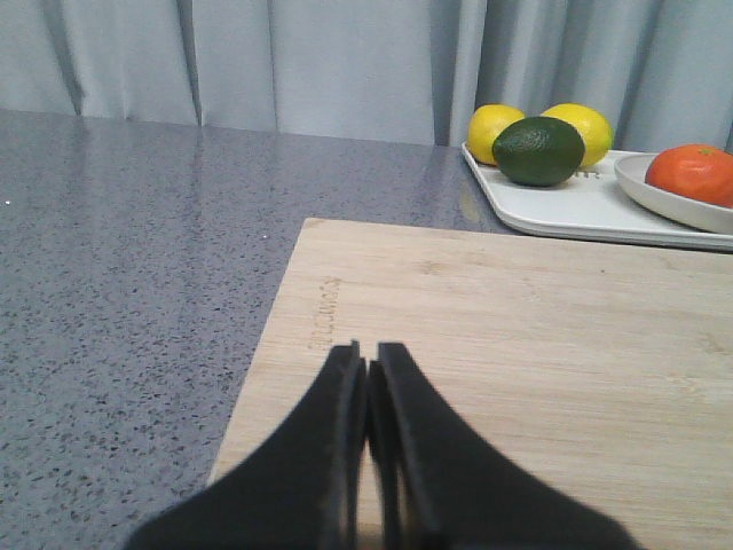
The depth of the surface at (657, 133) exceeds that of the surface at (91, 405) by 48 centimeters.
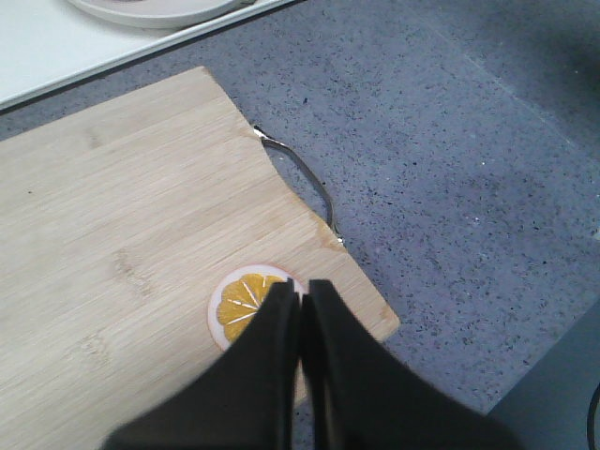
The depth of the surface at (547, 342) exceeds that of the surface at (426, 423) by 23 centimeters.
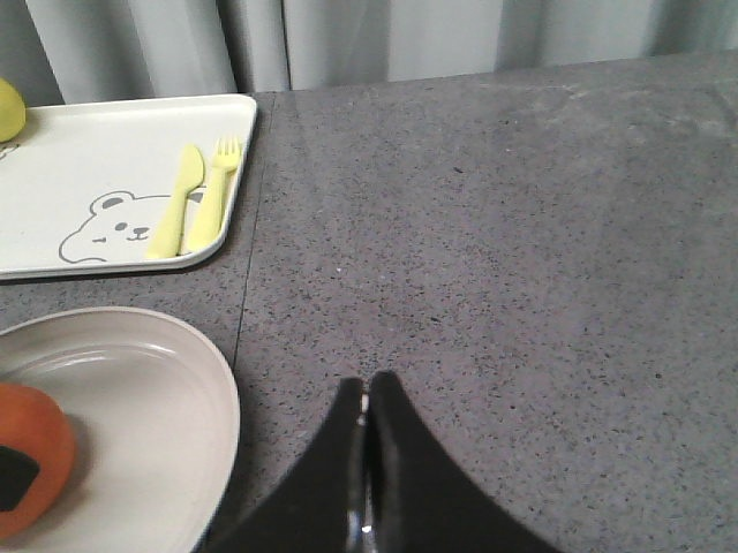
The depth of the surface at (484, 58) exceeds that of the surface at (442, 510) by 56 centimeters.
